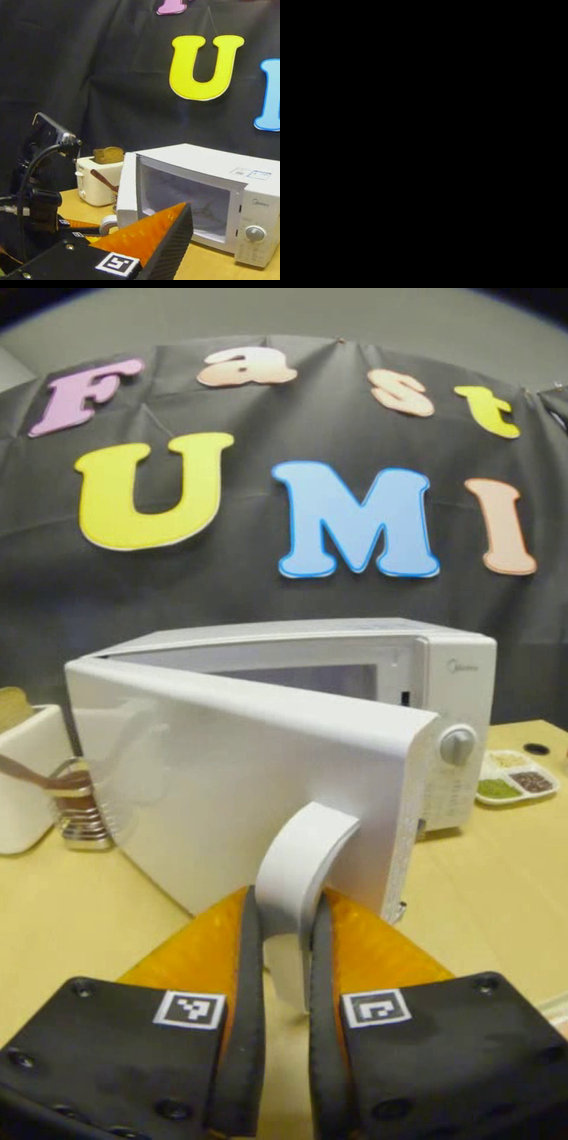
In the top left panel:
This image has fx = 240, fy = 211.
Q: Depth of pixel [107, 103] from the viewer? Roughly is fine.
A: I'd say 123 cm.
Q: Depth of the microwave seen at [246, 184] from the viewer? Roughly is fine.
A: I'd say 40 cm.
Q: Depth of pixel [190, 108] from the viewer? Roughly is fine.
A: I'd say 95 cm.
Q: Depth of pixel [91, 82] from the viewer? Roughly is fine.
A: I'd say 128 cm.
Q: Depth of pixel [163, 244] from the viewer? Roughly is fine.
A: I'd say 11 cm.
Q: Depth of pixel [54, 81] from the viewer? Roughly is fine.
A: I'd say 128 cm.
